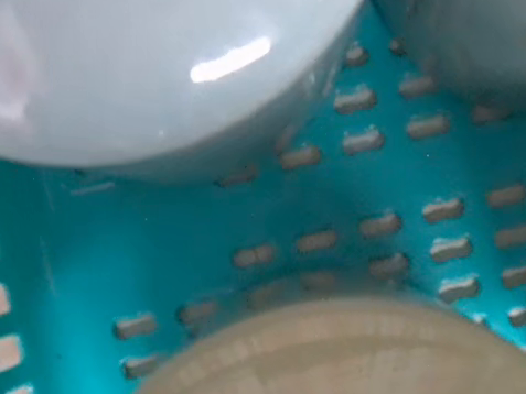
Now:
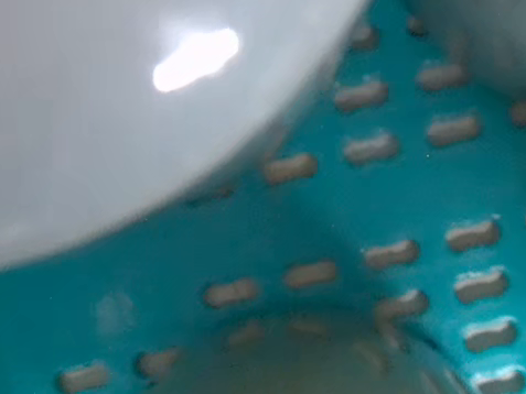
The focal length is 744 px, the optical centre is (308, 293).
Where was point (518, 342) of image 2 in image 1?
[481, 295]
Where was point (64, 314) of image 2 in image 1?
[122, 273]
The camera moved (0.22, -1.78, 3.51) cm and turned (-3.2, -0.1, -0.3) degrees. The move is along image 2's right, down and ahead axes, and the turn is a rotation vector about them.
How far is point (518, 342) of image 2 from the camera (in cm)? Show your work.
Match in image 1: (481, 295)
Lens distortion: small
Without the rotation = (481, 295) rotated by (3.2, 0.1, 0.3) degrees = (483, 254)
Parallax in y = 254 - 342 = -88 px
Pixels from centre = 254 - 293 = -39 px
Depth = (focal length · move down - pixels from centre · move ahead) / parallax = (744 · (-1.78) - (-39) · 3.51) / (-88) = (-1324.32 - (-136.89)) / (-88) = -1187.43 / (-88) = 13.5 cm
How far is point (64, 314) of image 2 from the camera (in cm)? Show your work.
Match in image 1: (122, 273)
Lens distortion: small
Without the rotation = (122, 273) rotated by (3.2, 0.1, 0.3) degrees = (123, 230)
Parallax in y = 230 - 314 = -84 px
Pixels from centre = 230 - 293 = -63 px
Depth = (focal length · move down - pixels from centre · move ahead) / parallax = (744 · (-1.78) - (-63) · 3.51) / (-84) = (-1324.32 - (-221.13)) / (-84) = -1103.19 / (-84) = 13.1 cm
